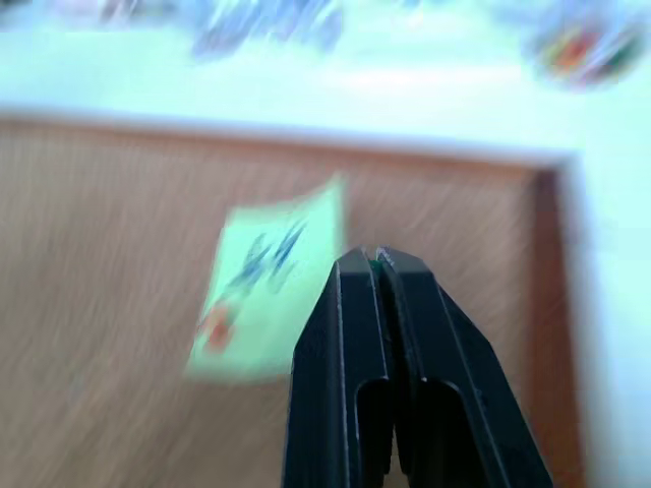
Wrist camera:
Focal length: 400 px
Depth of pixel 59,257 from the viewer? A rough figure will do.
163 millimetres
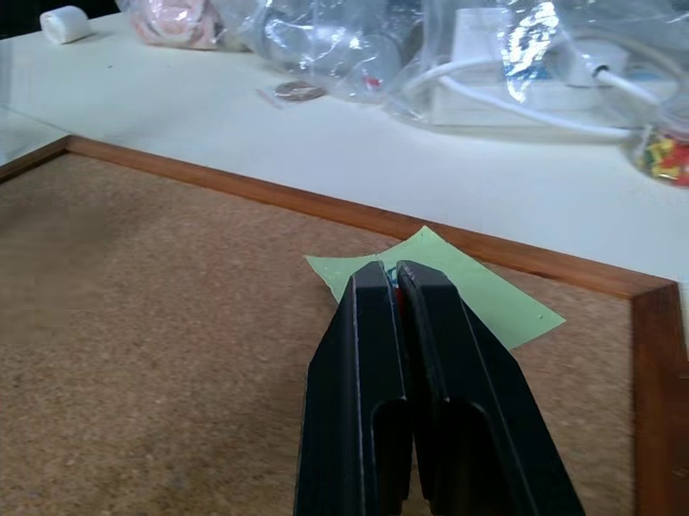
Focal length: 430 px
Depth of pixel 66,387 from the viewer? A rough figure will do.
150 millimetres
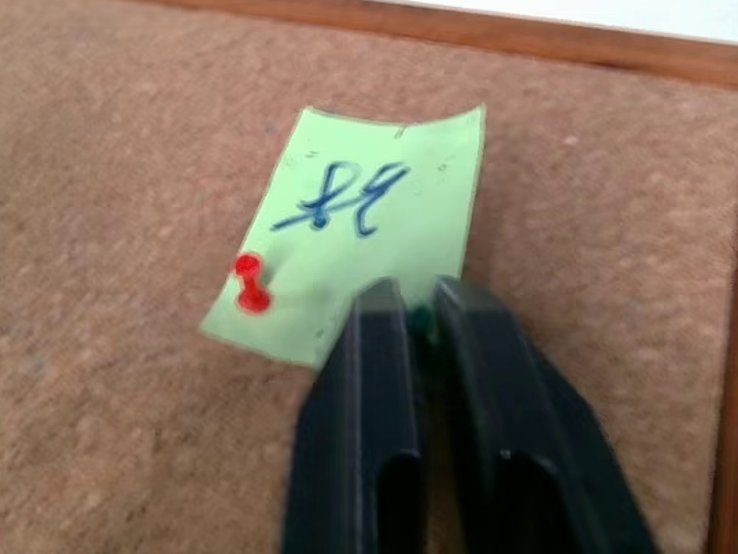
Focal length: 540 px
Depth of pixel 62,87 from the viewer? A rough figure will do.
174 millimetres
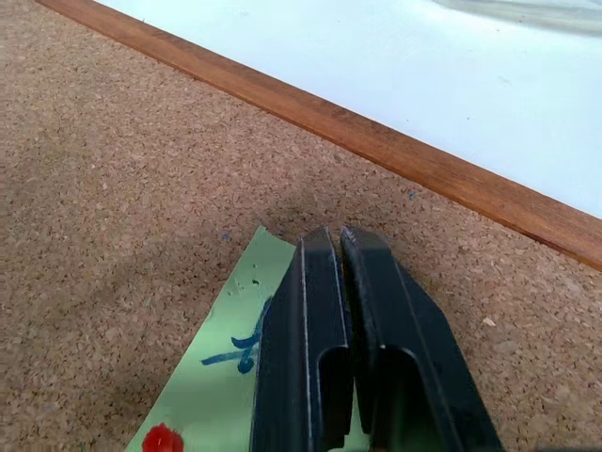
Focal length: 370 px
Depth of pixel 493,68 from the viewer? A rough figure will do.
175 millimetres
